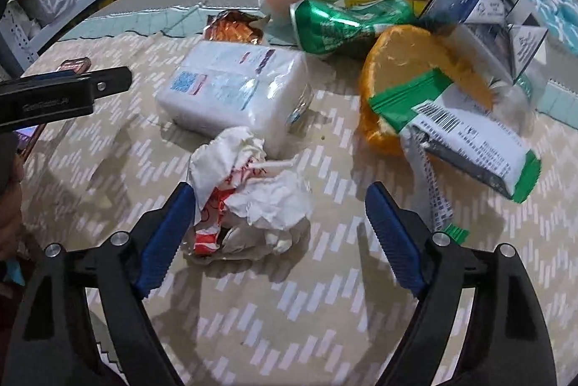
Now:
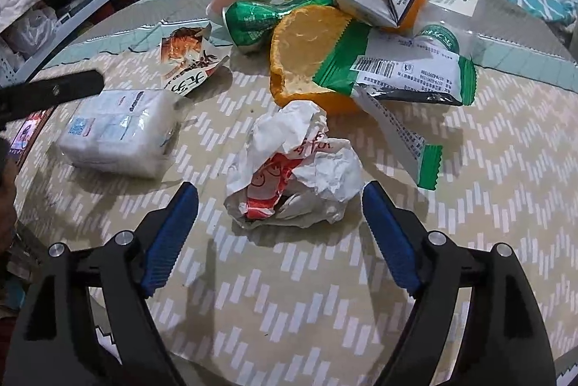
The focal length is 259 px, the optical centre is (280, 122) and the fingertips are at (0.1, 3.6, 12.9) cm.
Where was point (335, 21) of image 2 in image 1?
[427, 48]
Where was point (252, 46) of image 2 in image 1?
[324, 55]
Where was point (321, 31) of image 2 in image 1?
[410, 56]
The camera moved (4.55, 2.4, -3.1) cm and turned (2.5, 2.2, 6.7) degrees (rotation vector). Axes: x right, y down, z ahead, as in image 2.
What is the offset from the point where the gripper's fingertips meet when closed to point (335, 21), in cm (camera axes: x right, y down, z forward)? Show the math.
In image 1: (427, 48)
Lens distortion: too large to triangulate
Depth by eye: about 17.7 cm
Right of the camera: about 4.1 cm
Down from the camera: about -7.4 cm
Offset = (right, down, depth) - fingertips = (4.1, -7.4, 17.7) - (0.1, 3.6, 12.9) = (4.0, -11.0, 4.8) cm
Between the fingers? no
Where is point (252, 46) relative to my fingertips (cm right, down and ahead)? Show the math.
In image 1: (324, 55)
Lens distortion: small
With the camera's turn undone = (324, 55) rotated by (-2.5, -2.2, -6.7) degrees = (306, 63)
Disparity in x = 306 - 252 = 54 px
Pixels from centre = 306 - 280 = 26 px
Depth = (focal length * move right - pixels from centre * move ahead) / disparity = (259 * 4.55 - 26 * (-3.1)) / 54 = (1178.45 - (-80.6)) / 54 = 1259.05 / 54 = 23.3 cm
Right of the camera: about -2.5 cm
Down from the camera: about -7.0 cm
Offset = (right, down, depth) - fingertips = (-2.5, -7.0, 23.3) - (0.1, 3.6, 12.9) = (-2.6, -10.6, 10.4) cm
Between the fingers? no
